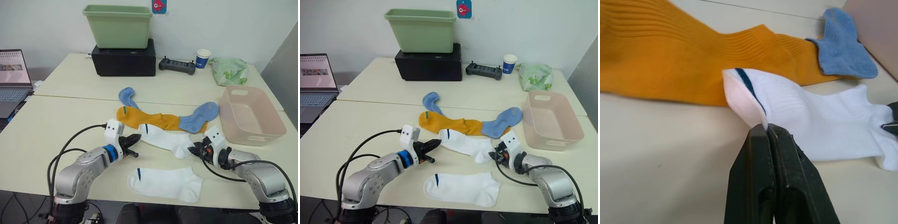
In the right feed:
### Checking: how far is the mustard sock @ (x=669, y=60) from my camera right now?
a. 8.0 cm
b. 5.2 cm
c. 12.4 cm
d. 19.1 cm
c

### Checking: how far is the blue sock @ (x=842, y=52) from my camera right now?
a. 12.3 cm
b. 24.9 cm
b

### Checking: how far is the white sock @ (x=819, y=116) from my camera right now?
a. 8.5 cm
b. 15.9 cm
b

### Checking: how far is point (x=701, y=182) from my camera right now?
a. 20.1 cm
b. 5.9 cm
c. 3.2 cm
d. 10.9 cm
d

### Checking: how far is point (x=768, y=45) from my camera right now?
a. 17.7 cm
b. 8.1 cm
a

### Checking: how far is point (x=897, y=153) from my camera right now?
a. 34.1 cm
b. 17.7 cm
b

